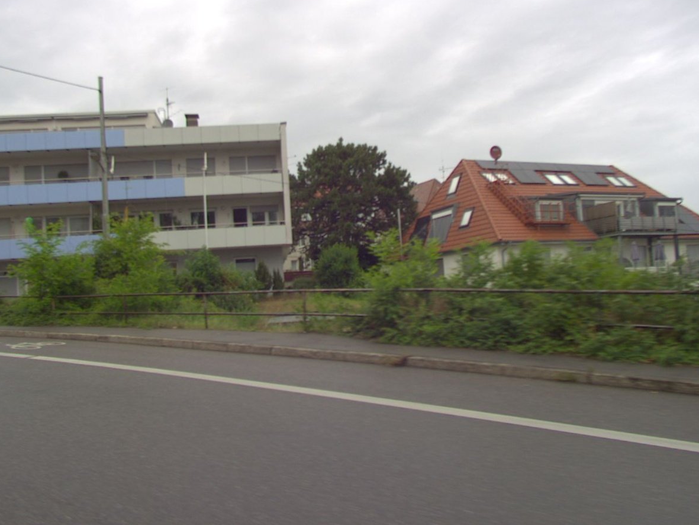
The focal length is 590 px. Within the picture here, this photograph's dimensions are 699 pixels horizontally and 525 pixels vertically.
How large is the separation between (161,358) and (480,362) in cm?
541

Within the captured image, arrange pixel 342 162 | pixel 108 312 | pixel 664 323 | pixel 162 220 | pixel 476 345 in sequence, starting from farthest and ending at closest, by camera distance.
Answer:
pixel 342 162 > pixel 162 220 > pixel 108 312 > pixel 476 345 > pixel 664 323

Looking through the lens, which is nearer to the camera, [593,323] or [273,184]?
[593,323]

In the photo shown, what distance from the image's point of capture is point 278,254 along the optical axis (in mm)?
32873

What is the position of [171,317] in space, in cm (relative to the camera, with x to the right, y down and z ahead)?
(-436, 129, 1409)

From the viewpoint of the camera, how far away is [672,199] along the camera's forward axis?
4197 centimetres

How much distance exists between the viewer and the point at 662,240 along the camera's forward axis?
4061 centimetres

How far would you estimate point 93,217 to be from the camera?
3019 cm

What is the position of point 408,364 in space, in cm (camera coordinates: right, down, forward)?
(84, 142, 855)

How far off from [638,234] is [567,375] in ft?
110

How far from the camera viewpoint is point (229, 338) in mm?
11405

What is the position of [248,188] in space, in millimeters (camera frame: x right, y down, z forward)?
(-5419, -3878, 31410)

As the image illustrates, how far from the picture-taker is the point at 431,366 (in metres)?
8.27

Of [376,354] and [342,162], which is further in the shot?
[342,162]

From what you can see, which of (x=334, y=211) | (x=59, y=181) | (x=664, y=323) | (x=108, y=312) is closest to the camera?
(x=664, y=323)

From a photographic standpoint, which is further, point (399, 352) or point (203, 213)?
point (203, 213)

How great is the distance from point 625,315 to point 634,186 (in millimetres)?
41426

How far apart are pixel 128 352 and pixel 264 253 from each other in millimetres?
22023

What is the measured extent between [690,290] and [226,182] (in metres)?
25.5

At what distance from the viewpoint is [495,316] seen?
31.2 ft

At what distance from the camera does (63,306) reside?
16.9 metres

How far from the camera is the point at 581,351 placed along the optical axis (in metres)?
8.56

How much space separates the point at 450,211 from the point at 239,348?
31.5 m
